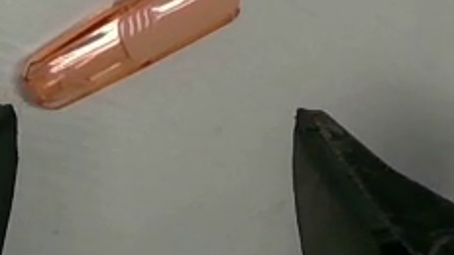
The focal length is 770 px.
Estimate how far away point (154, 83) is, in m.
0.293
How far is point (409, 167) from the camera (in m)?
0.355
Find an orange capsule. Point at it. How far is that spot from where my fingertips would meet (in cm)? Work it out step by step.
Where the fingertips would meet: pixel (151, 125), depth ≈ 14.9 cm
Orange capsule: pixel (187, 2), depth ≈ 28.0 cm
Forward = object depth - fingertip depth = 28.0 - 14.9 = 13.1 cm
Right of the fingertips ≈ 0.8 cm
Down from the fingertips ≈ -3.0 cm
Straight-line distance = √(forward² + right² + down²) = √(13.1² + 0.8² + (-3.0)²) = 13.5 cm
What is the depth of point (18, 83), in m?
0.270
